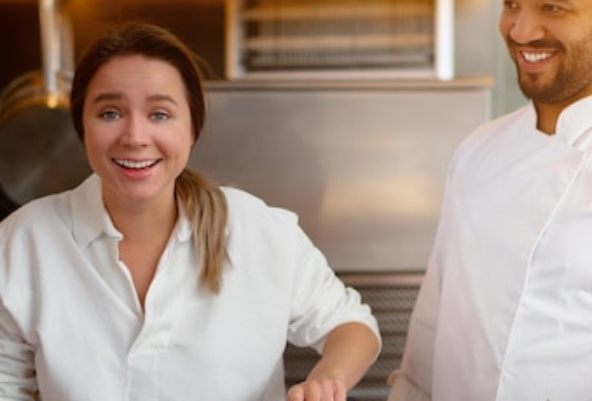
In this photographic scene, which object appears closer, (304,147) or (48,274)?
(48,274)

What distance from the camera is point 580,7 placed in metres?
2.29

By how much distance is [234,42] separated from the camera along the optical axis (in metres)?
4.37

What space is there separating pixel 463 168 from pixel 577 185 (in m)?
0.30

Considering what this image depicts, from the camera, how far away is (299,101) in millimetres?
4379

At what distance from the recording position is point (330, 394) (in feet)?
7.13

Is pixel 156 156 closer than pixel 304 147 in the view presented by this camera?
Yes

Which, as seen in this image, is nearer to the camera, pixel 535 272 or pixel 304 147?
pixel 535 272

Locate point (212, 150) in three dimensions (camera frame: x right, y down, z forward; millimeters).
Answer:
(-263, -156, 4353)

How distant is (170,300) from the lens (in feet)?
7.55

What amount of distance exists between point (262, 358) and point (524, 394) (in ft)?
1.46

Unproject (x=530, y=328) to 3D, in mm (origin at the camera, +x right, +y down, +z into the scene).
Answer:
(391, 215, 2331)

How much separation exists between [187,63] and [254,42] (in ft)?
6.92

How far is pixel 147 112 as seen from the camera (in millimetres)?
2230

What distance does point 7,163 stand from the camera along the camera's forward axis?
433 cm

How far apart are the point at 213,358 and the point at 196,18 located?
2.50m

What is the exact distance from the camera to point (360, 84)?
172 inches

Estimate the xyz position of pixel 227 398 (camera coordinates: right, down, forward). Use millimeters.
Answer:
(-113, 330, 2310)

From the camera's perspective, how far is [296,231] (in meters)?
2.45

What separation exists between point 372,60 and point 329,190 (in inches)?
17.2

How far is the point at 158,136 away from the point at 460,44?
103 inches
